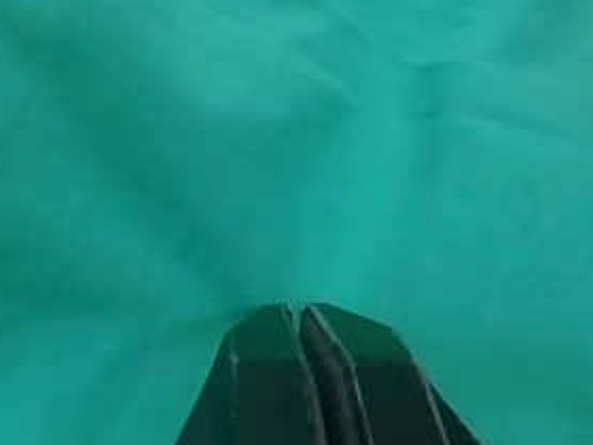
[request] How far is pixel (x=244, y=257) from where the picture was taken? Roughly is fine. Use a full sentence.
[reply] The distance between the lens and pixel (x=244, y=257) is 10 centimeters.
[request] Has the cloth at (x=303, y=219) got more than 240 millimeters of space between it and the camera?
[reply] no
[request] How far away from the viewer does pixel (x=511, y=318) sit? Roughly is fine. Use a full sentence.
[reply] Looking through the camera, pixel (x=511, y=318) is about 10 centimeters away.
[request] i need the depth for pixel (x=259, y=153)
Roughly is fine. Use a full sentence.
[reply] Seen from the camera, pixel (x=259, y=153) lies at a depth of 10 centimeters.
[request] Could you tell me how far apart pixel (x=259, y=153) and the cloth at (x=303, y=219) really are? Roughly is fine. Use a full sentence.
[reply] The vector from pixel (x=259, y=153) to the cloth at (x=303, y=219) has a length of 1 centimeter.
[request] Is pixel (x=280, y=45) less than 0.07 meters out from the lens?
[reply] no
